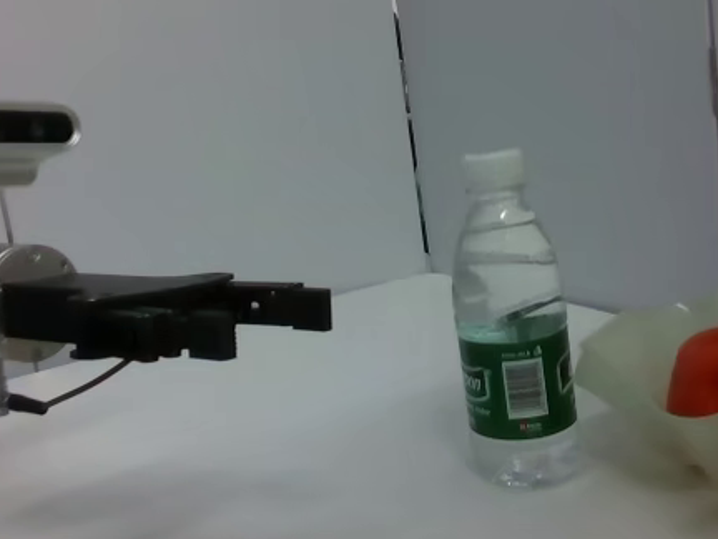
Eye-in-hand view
less depth (the spot at (x=429, y=260) vs the spot at (x=15, y=45)) = The spot at (x=15, y=45)
closer to viewer the spot at (x=534, y=262) vs the spot at (x=441, y=358) = The spot at (x=534, y=262)
the spot at (x=403, y=483) camera distance = 57.0 cm
the spot at (x=15, y=45) / the spot at (x=321, y=15) distance = 28.7 cm
d(the spot at (x=403, y=483), the spot at (x=441, y=358)) = 22.5 cm
depth at the spot at (x=321, y=15) = 99.0 cm
